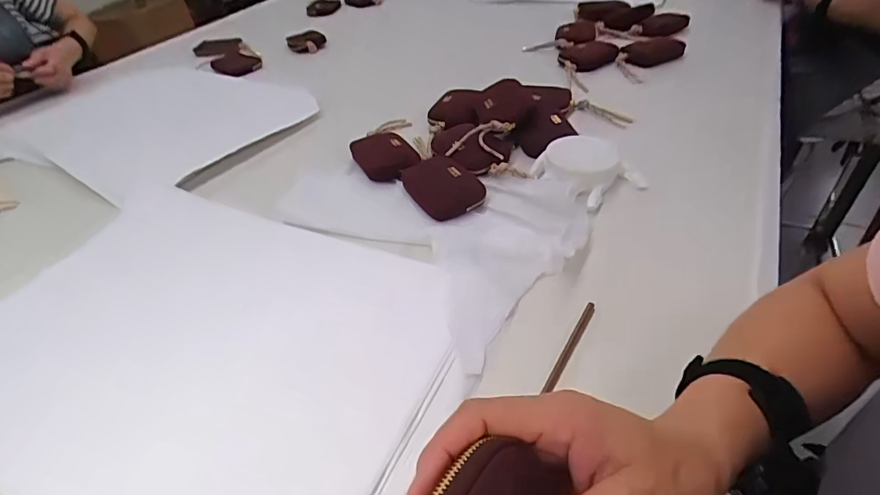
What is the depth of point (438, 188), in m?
0.605
